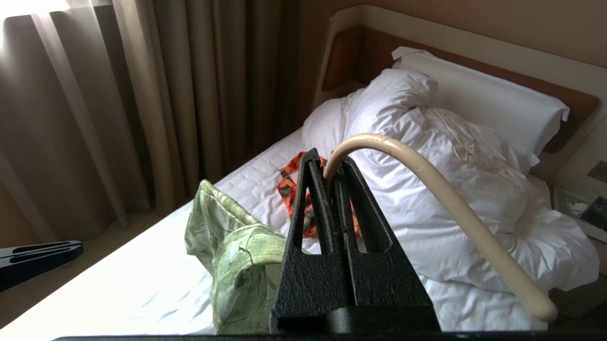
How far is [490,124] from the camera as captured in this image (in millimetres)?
1330

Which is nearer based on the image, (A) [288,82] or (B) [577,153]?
(B) [577,153]

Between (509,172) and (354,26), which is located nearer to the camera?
(509,172)

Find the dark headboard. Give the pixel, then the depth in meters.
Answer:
(345, 57), 1.586 meters

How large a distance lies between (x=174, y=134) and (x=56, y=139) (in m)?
0.540

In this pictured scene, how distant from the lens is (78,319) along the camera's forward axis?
2.510 ft

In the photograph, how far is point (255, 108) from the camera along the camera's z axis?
2101 millimetres

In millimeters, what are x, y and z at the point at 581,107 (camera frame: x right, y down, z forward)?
(1201, -278, 1307)

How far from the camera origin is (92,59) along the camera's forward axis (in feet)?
4.724

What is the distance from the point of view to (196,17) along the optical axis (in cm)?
152.5

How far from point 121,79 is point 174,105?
10.92 inches

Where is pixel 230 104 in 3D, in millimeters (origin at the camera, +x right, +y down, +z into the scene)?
(-470, -428, 1952)

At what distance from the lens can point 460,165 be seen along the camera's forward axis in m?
0.960

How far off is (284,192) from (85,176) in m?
1.225

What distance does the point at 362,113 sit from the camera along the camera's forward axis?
3.635 ft

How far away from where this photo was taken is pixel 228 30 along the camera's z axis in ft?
5.707

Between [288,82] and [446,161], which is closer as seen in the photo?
[446,161]

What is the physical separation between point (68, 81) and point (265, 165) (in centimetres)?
98.1

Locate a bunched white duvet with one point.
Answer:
(452,176)
